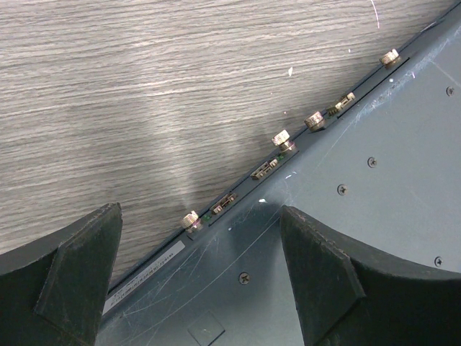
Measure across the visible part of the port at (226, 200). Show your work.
True span ≈ 1.6 cm
Edge pixels: (212, 213), (234, 193)
Apparent span = √((234 - 212)² + (213 - 193)²) = 30 px
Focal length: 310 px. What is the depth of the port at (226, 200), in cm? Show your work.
Distance = focal length · true span / apparent span = 310 · 1.6 / 30 = 16.5 cm
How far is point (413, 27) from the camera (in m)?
0.230
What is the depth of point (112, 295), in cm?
15.2
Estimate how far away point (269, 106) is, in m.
0.202
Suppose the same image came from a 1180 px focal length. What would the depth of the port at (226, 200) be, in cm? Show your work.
Distance = focal length · true span / apparent span = 1180 · 1.6 / 30 = 62.9 cm
